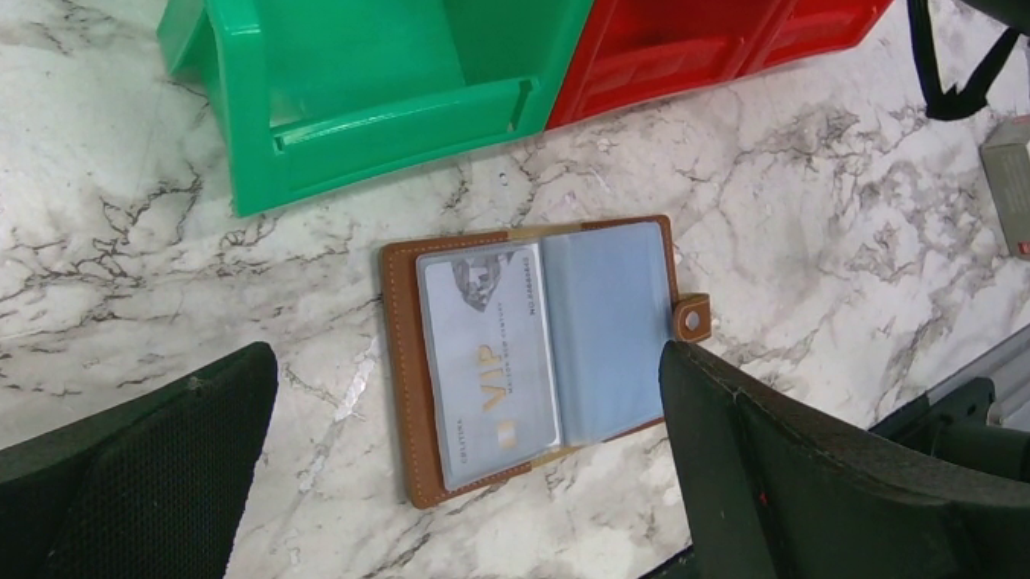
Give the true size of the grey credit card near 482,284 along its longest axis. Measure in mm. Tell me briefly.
Looks like 92 mm.
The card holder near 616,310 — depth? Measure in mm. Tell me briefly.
299 mm or so.
